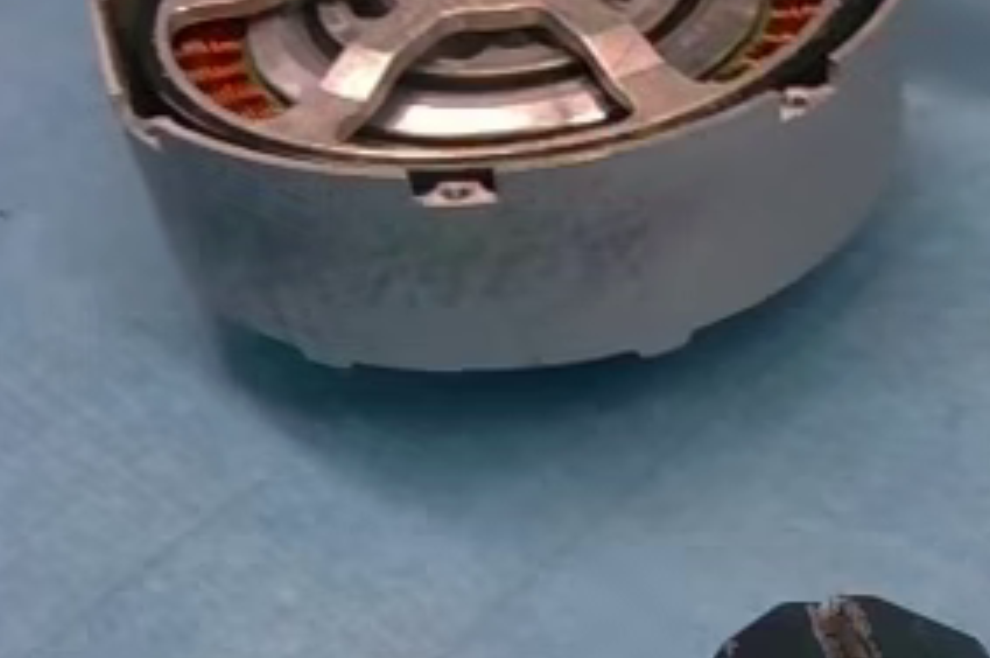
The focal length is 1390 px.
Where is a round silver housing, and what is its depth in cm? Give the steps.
Location: (495, 85)
Opposite edges: (120, 114), (890, 48)
Apparent size = √((890 − 120)² + (114 − 48)²) = 773 px
Physical size ≈ 8.0 cm
Depth = focal length × physical size / apparent size = 1390 × 8.0 / 773 = 14.4 cm
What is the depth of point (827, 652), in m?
0.09
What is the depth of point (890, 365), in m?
0.16
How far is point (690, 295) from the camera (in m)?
0.14
